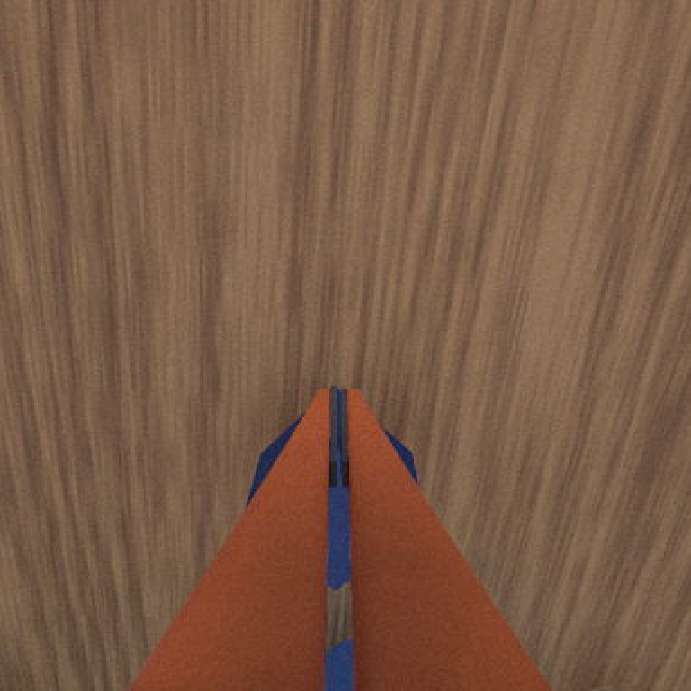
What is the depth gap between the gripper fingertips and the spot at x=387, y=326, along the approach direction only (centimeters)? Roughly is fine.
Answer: 4
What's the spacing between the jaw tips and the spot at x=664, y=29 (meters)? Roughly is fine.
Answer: 0.11
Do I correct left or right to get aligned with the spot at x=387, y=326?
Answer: right
